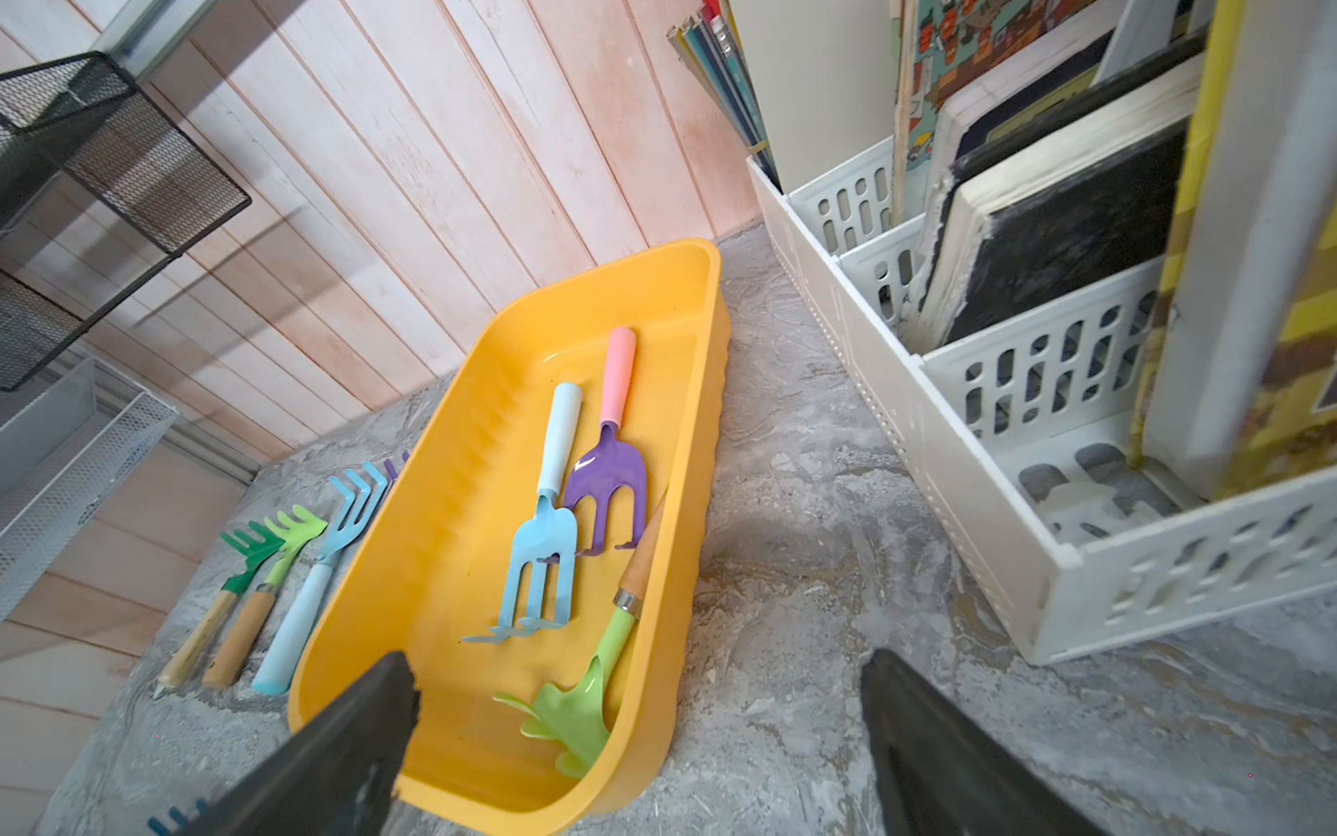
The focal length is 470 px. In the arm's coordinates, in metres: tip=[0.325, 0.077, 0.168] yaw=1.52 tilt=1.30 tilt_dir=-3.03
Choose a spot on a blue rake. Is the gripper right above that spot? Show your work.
Blue rake: at (543, 549)
Spot straight below the gripper: (831, 805)
Gap right in the image ~ -0.158 m
Gap up in the image ~ 0.141 m
Image right, in the arm's axes = (cos(yaw), sin(yaw)) = (cos(1.52), sin(1.52)) = (0.051, 0.999)
Image up, in the arm's axes = (-sin(yaw), cos(yaw)) = (-0.999, 0.051)
Move = gap right * image right + gap up * image up = -0.158 * (0.051, 0.999) + 0.141 * (-0.999, 0.051) = (-0.149, -0.151) m
New position = tip + move = (0.325, 0.077) + (-0.149, -0.151) = (0.176, -0.074) m
Distance to move = sqrt((-0.149)**2 + (-0.151)**2) = 0.212 m
Lined up (within 0.02 m)? 0.212 >= 0.02, so no
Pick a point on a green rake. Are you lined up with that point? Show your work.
Green rake: at (577, 710)
Spot straight below the gripper: (831, 805)
Gap right in the image ~ -0.117 m
Gap up in the image ~ 0.041 m
Image right, in the arm's axes = (cos(yaw), sin(yaw)) = (cos(1.52), sin(1.52)) = (0.051, 0.999)
Image up, in the arm's axes = (-sin(yaw), cos(yaw)) = (-0.999, 0.051)
Move = gap right * image right + gap up * image up = -0.117 * (0.051, 0.999) + 0.041 * (-0.999, 0.051) = (-0.047, -0.115) m
New position = tip + move = (0.325, 0.077) + (-0.047, -0.115) = (0.278, -0.038) m
Distance to move = sqrt((-0.047)**2 + (-0.115)**2) = 0.124 m
Lined up (within 0.02 m)? 0.124 >= 0.02, so no
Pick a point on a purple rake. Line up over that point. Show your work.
Purple rake: at (612, 471)
Spot straight below the gripper: (831, 805)
Gap right in the image ~ -0.102 m
Gap up in the image ~ 0.184 m
Image right, in the arm's axes = (cos(yaw), sin(yaw)) = (cos(1.52), sin(1.52)) = (0.051, 0.999)
Image up, in the arm's axes = (-sin(yaw), cos(yaw)) = (-0.999, 0.051)
Move = gap right * image right + gap up * image up = -0.102 * (0.051, 0.999) + 0.184 * (-0.999, 0.051) = (-0.189, -0.093) m
New position = tip + move = (0.325, 0.077) + (-0.189, -0.093) = (0.136, -0.016) m
Distance to move = sqrt((-0.189)**2 + (-0.093)**2) = 0.211 m
Lined up before the move (within 0.02 m)? 0.211 >= 0.02, so no
